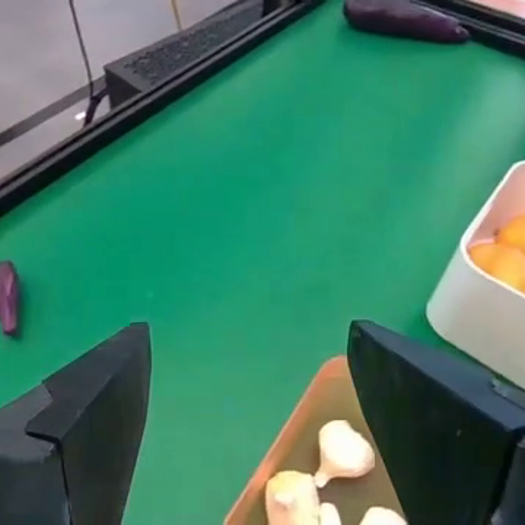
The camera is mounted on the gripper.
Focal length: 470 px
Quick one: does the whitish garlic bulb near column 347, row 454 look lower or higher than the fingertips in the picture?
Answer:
The whitish garlic bulb near column 347, row 454 is lower in the picture.
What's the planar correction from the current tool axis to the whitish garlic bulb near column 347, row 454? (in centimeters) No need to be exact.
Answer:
The gripper should go 7 centimeters right and 14 centimeters down.
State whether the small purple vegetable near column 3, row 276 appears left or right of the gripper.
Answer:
Pretty sure it's left.
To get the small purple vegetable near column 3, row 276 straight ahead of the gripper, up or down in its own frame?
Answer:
It's down in the gripper's frame.
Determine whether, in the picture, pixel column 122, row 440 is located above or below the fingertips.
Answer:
Pixel column 122, row 440 appears below the fingertips in the picture.
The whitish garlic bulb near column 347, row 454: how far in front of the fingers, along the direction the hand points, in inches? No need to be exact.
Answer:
Estimated 5 inches.
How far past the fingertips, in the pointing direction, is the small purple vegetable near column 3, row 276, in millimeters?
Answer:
Something like 228 millimeters.
